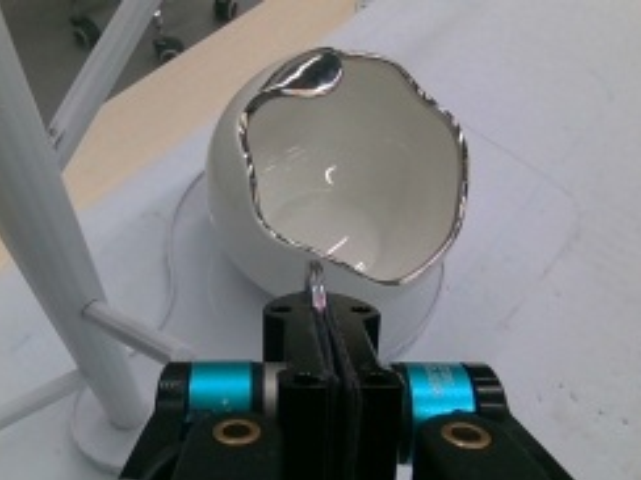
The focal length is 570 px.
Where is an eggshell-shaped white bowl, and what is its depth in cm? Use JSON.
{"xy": [353, 171], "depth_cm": 33.7}
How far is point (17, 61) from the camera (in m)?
0.107
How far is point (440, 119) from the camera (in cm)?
29.7
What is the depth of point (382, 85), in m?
0.299
